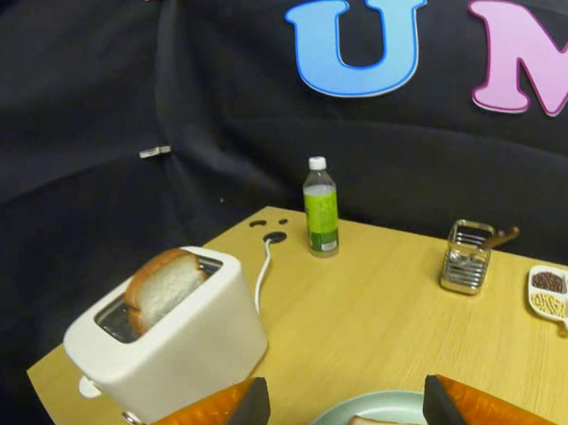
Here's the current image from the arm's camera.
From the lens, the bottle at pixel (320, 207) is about 59.0 centimetres away.
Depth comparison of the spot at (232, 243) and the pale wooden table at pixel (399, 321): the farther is the spot at (232, 243).
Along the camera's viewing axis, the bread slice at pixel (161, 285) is 26.8 centimetres out.
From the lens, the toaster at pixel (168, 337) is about 23.9 centimetres away.
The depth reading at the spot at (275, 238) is 75.5 centimetres.
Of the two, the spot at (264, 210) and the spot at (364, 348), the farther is the spot at (264, 210).
